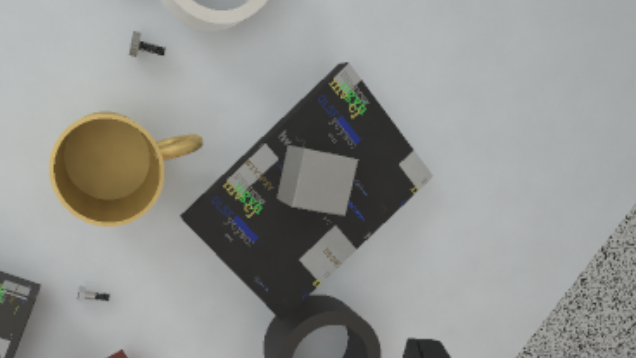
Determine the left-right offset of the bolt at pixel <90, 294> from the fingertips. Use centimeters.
For the bolt at pixel <90, 294>: 12.6 centimeters to the left.

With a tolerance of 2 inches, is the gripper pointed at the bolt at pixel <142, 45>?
No.

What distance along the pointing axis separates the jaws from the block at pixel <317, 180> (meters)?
Roughly 0.310 meters.

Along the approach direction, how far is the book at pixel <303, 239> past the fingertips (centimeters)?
32.9 centimeters.

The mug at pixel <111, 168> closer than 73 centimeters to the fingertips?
Yes.

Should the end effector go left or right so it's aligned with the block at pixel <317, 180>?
Right for the block at pixel <317, 180>.

